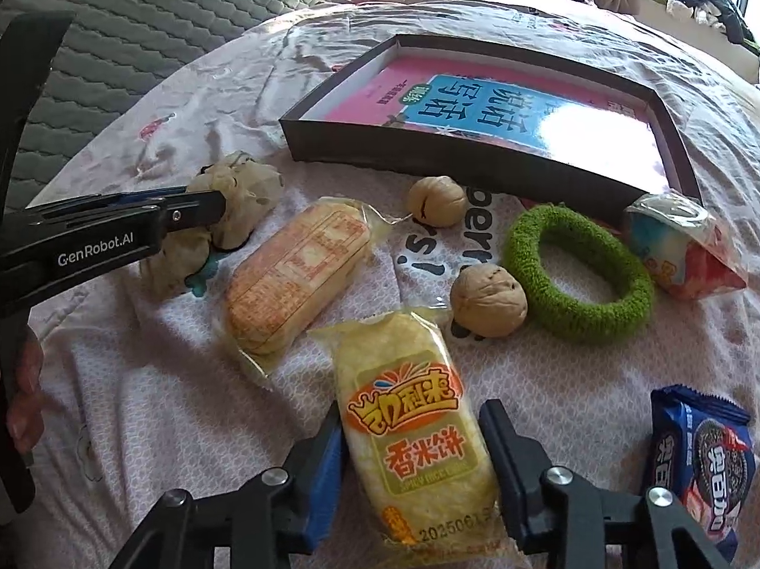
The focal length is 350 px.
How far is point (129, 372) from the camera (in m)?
0.139
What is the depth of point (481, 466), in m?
0.092
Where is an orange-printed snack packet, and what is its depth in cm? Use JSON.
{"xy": [296, 274], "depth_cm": 14.1}
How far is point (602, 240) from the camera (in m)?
0.159
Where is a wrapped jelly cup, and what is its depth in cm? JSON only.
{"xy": [678, 246], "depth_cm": 13.6}
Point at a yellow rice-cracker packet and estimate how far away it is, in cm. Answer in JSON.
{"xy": [416, 434], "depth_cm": 9.8}
